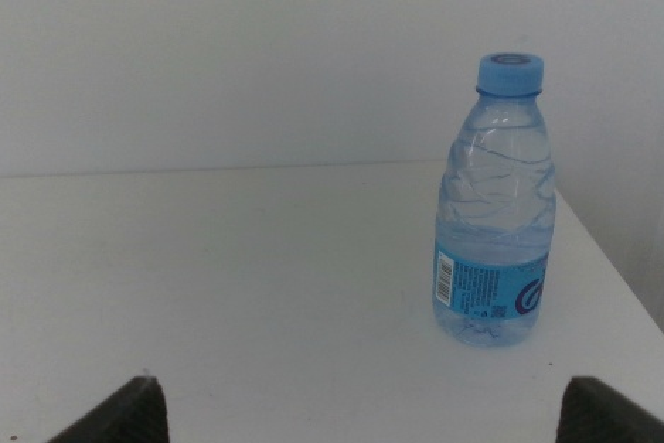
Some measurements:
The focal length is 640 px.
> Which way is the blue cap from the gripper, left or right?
Right for the blue cap.
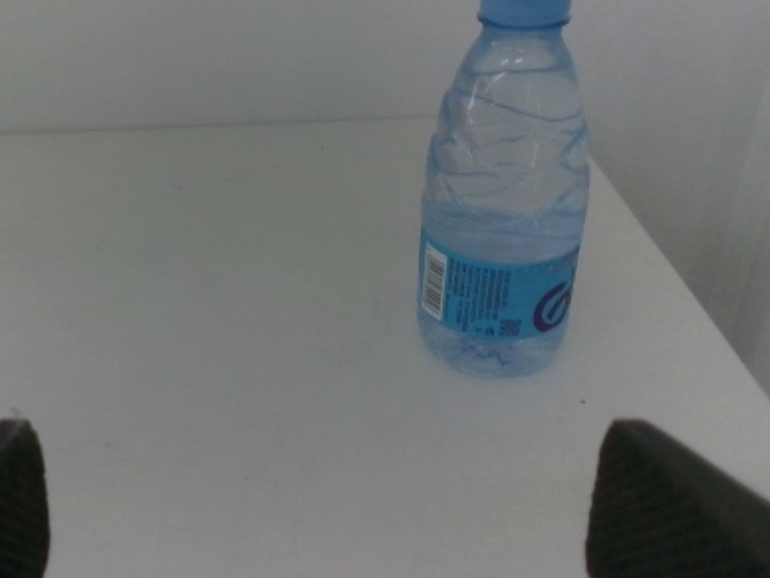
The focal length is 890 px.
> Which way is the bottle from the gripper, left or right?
Right for the bottle.
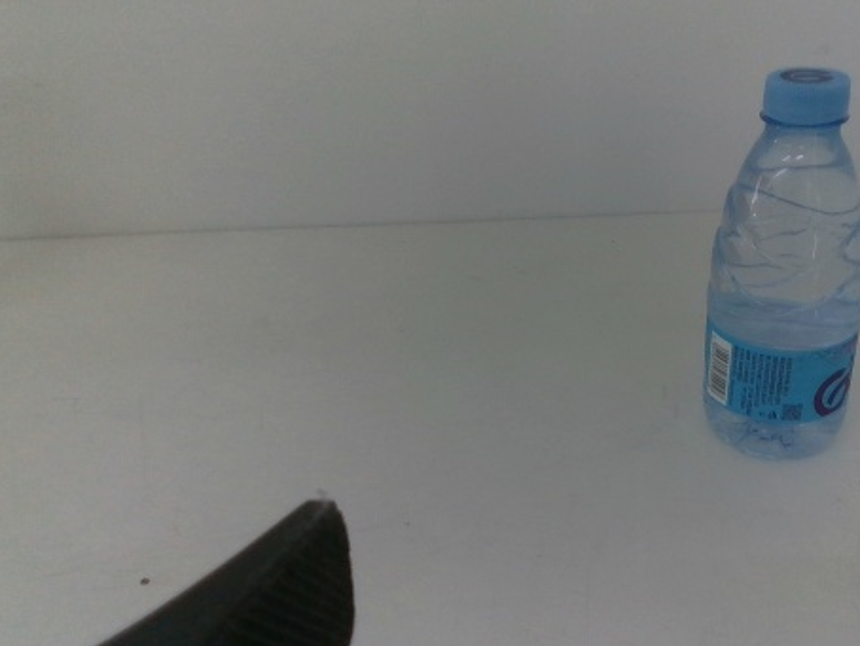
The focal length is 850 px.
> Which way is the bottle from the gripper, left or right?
Right for the bottle.
